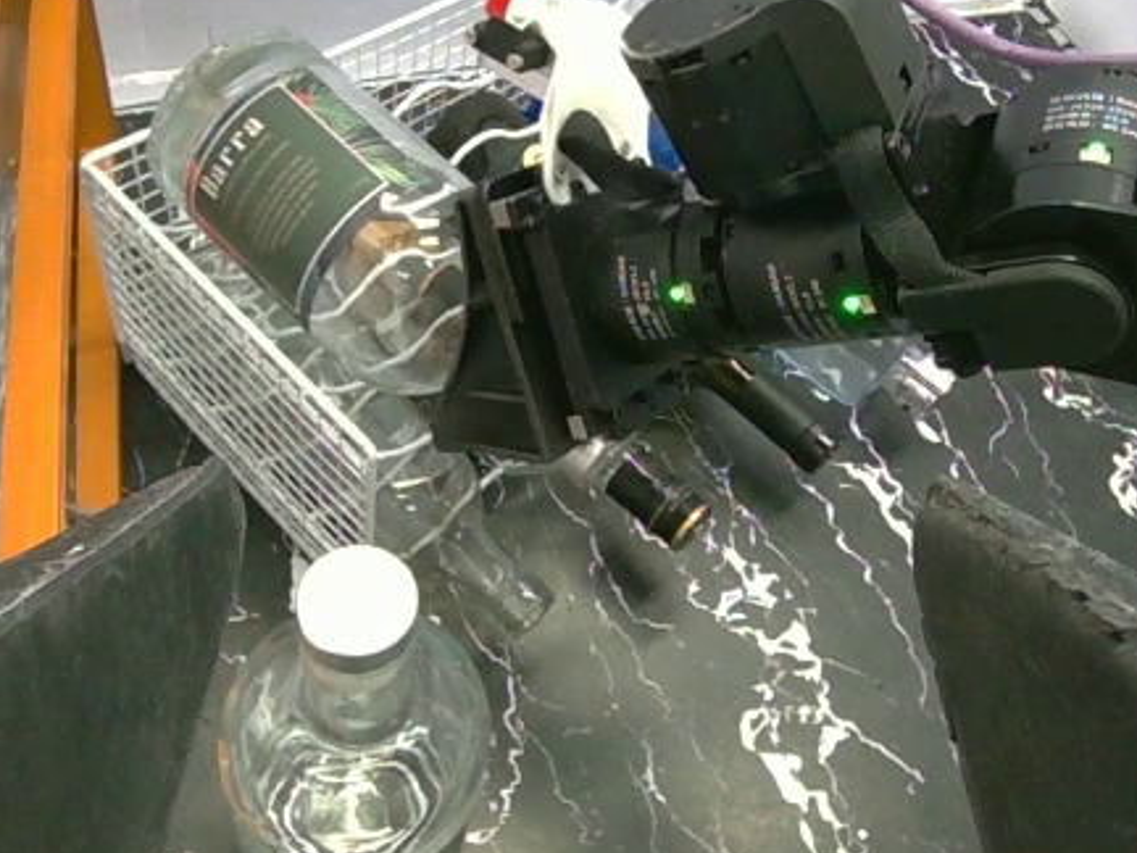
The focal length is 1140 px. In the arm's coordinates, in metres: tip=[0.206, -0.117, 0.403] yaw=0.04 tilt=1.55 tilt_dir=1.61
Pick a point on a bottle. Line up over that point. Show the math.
Bottle: at (356, 720)
Where the gripper would land: below the picture
Error right in the picture ~ -0.028 m
Error up in the picture ~ 0.045 m
Picture right, in the arm's axes = (cos(yaw), sin(yaw)) = (cos(0.04), sin(0.04)) = (0.999, 0.040)
Picture up, in the arm's axes = (-sin(yaw), cos(yaw)) = (-0.040, 0.999)
Move = error right * picture right + error up * picture up = -0.028 * (0.999, 0.040) + 0.045 * (-0.040, 0.999) = (-0.030, 0.044) m
New position = tip + move = (0.206, -0.117) + (-0.030, 0.044) = (0.176, -0.073) m
Distance to move = sqrt((-0.030)**2 + 0.044**2) = 0.053 m
Lined up before the move (within 0.02 m)? 0.053 >= 0.02, so no
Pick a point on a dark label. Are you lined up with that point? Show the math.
Dark label: at (285, 182)
Where the gripper would land: below the picture
Error right in the picture ~ -0.081 m
Error up in the picture ~ 0.247 m
Picture right, in the arm's axes = (cos(yaw), sin(yaw)) = (cos(0.04), sin(0.04)) = (0.999, 0.040)
Picture up, in the arm's axes = (-sin(yaw), cos(yaw)) = (-0.040, 0.999)
Move = error right * picture right + error up * picture up = -0.081 * (0.999, 0.040) + 0.247 * (-0.040, 0.999) = (-0.091, 0.244) m
New position = tip + move = (0.206, -0.117) + (-0.091, 0.244) = (0.115, 0.127) m
Distance to move = sqrt((-0.091)**2 + 0.244**2) = 0.260 m
Lined up (within 0.02 m)? 0.260 >= 0.02, so no
